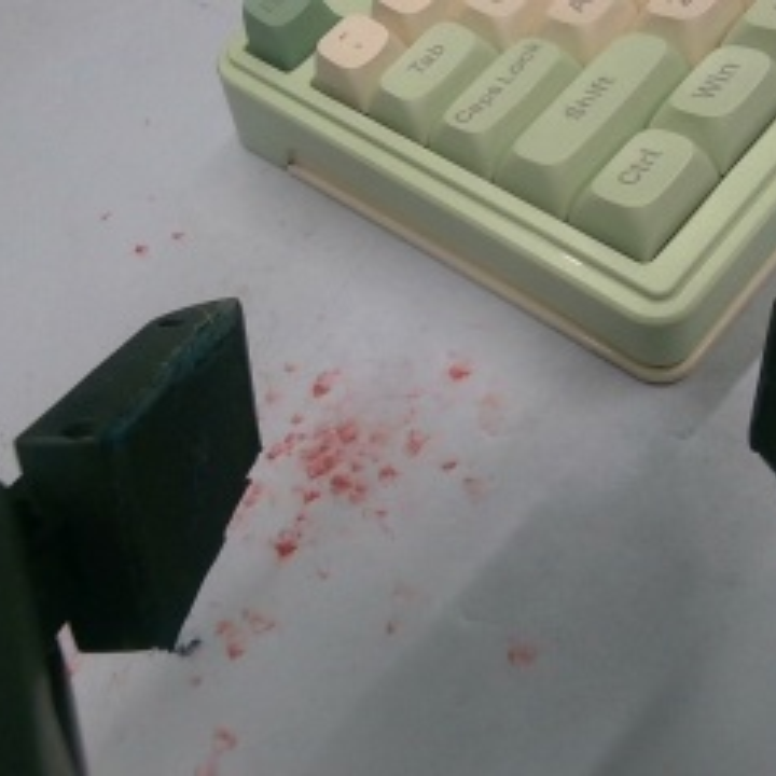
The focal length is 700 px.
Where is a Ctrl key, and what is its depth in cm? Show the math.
Position in the image: (657, 179)
Edge pixels: (603, 241), (688, 143)
Size in the image = sqrt((688 - 603)**2 + (241 - 143)**2) = 130 px
Actual size ~ 2.2 cm
Depth = focal length * actual size / size in the image = 700 * 2.2 / 130 = 11.8 cm
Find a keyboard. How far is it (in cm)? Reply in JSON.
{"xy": [603, 147], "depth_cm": 13.1}
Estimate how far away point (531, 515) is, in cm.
13.1
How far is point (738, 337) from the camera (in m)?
0.135
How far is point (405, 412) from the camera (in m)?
0.149
